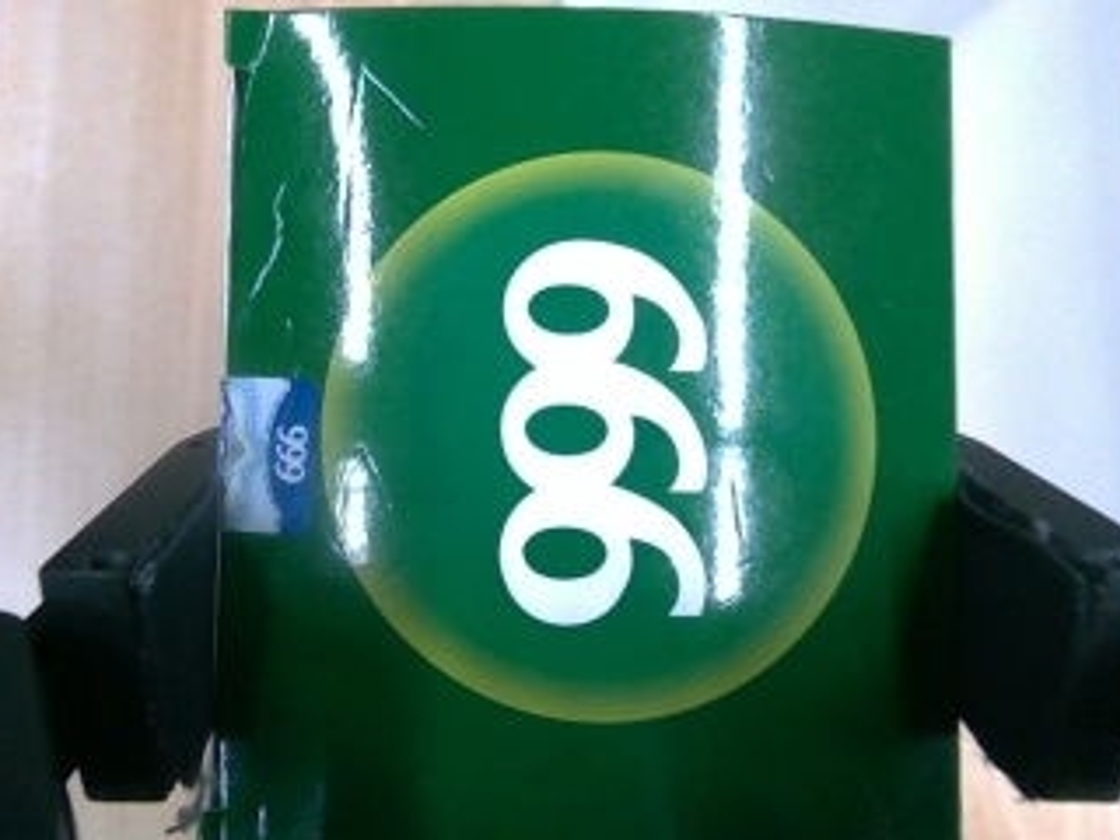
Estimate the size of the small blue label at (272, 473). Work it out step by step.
Actual span ≈ 1.6 cm
Edge pixels: (272, 379), (272, 533)
Span in pixels = 533 - 379 = 154 px
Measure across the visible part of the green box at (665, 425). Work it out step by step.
Actual span ≈ 7.5 cm
Edge pixels: (225, 425), (953, 425)
Span in pixels = 953 - 225 = 728 px
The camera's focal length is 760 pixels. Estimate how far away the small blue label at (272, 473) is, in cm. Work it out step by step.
Depth = focal length × actual span / span in pixels = 760 × 1.6 / 154 = 7.9 cm
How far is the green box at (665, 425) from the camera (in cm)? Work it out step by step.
Depth = focal length × actual span / span in pixels = 760 × 7.5 / 728 = 7.8 cm
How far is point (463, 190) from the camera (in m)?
0.077
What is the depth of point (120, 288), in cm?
29.2
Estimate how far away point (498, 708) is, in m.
0.076
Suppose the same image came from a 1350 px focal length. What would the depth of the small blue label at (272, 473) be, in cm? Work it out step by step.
Depth = focal length × actual span / span in pixels = 1350 × 1.6 / 154 = 14.0 cm
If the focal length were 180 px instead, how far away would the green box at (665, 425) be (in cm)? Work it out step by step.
Depth = focal length × actual span / span in pixels = 180 × 7.5 / 728 = 1.9 cm
